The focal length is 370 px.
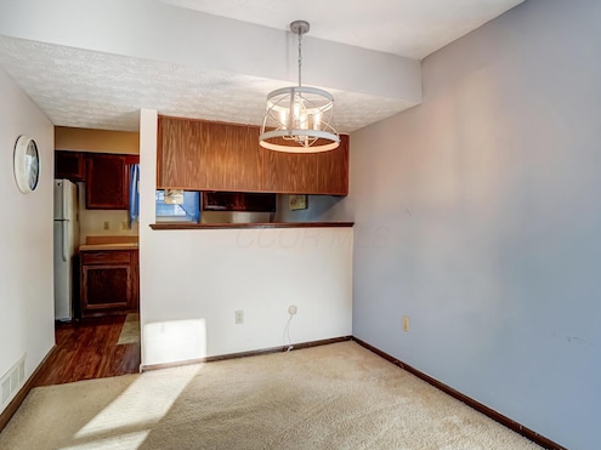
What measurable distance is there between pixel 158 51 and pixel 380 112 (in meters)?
1.77

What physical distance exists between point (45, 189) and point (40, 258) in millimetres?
603

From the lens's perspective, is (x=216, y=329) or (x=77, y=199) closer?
(x=216, y=329)

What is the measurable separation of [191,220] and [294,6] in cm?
390

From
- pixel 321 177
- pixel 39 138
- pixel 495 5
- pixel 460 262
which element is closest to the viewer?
pixel 495 5

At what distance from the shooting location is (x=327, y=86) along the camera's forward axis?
2.60 m

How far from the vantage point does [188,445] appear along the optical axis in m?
2.02

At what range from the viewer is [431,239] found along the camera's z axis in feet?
9.23

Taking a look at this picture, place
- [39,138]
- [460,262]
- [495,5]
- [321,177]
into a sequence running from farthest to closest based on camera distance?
[321,177] > [39,138] > [460,262] > [495,5]

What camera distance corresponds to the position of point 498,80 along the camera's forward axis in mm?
2279

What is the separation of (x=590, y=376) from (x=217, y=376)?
2446 millimetres

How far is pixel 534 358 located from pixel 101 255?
183 inches

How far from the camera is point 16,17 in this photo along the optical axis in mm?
1939

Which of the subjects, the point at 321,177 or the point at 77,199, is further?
the point at 77,199

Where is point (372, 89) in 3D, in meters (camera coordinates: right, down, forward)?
(0.53, -0.99, 2.72)

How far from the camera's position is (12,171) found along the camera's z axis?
8.20 feet

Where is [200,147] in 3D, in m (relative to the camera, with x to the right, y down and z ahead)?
(-0.88, -0.69, 3.35)

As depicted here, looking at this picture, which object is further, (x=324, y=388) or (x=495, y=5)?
(x=324, y=388)

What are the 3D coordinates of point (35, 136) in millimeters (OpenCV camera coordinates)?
(-2043, -682, 2959)

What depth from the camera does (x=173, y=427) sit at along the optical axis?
220cm

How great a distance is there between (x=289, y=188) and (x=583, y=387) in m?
2.72

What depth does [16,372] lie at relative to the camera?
8.18ft

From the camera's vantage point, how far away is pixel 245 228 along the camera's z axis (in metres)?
3.41
